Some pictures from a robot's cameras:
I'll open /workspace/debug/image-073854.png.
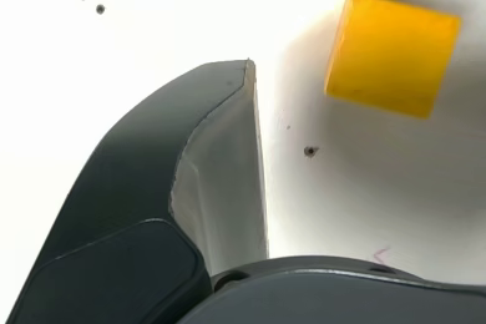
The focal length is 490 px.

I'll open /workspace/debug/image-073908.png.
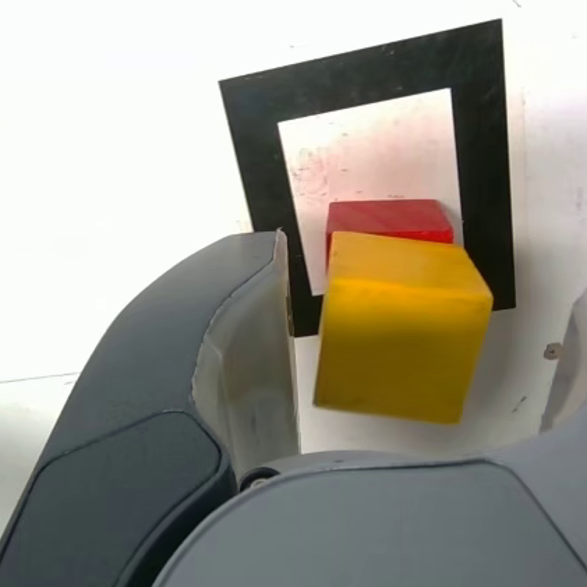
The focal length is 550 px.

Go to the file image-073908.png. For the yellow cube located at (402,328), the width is 4 cm.
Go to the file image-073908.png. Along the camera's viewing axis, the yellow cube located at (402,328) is 14 cm out.
